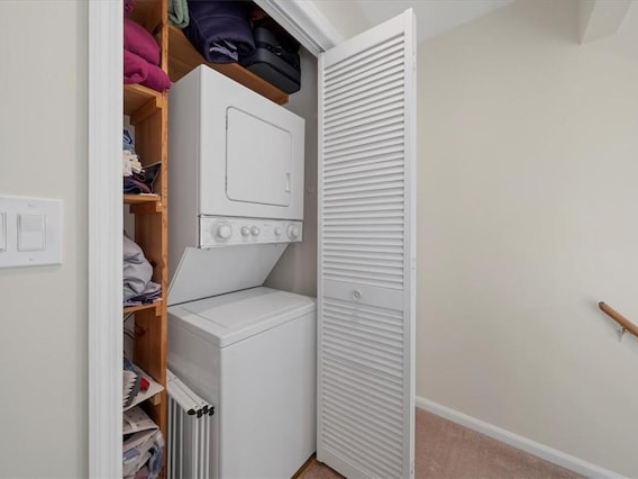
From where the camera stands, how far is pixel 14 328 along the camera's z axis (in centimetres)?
52

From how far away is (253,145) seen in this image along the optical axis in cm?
141

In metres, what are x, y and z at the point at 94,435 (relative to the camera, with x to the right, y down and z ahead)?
(-0.52, 0.46, 0.60)

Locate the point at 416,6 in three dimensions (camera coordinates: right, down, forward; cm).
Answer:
(68, -162, 182)

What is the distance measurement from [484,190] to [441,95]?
84 cm

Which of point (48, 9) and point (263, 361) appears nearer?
point (48, 9)

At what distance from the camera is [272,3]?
1.25 metres

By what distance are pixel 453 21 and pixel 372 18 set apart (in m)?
0.61

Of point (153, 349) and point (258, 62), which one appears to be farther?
point (258, 62)

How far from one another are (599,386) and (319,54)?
8.58 ft

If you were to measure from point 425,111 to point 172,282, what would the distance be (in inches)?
87.3

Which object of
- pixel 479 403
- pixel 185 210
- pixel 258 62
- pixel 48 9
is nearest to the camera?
pixel 48 9

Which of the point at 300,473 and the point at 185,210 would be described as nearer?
the point at 185,210

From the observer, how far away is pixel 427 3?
1.80 m

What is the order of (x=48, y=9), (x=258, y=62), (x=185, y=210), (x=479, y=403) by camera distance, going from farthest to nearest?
(x=479, y=403), (x=258, y=62), (x=185, y=210), (x=48, y=9)

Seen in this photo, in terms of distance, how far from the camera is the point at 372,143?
140 centimetres

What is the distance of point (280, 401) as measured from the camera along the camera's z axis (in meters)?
1.41

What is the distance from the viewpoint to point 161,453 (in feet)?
3.83

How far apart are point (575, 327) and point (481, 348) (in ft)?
1.84

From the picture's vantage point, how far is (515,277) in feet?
5.92

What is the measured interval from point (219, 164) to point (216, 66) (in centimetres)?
73

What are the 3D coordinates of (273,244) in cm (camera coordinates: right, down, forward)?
(-31, 4, 178)

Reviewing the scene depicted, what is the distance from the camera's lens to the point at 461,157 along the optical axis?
1989mm
